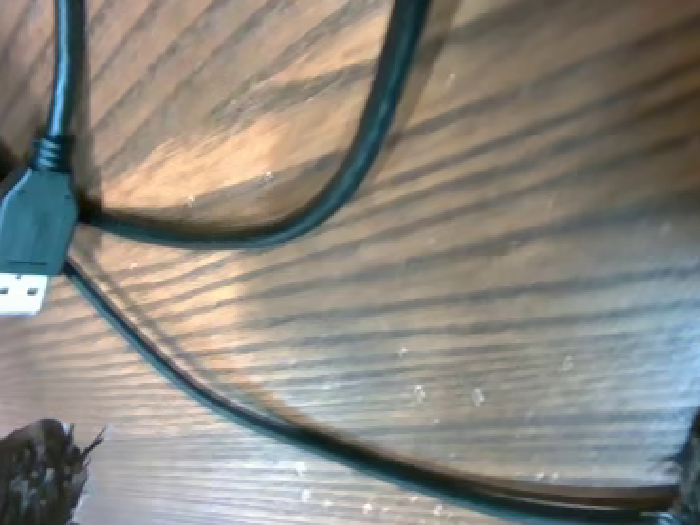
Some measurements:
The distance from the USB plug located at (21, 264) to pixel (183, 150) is 0.05 meters.
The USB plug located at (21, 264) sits 0.15 meters from the camera.
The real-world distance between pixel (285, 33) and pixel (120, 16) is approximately 0.04 meters.
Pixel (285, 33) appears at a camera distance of 0.10 meters.
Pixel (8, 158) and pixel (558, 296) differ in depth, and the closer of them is pixel (558, 296).
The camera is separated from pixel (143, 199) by 0.14 meters.
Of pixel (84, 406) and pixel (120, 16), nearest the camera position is pixel (120, 16).
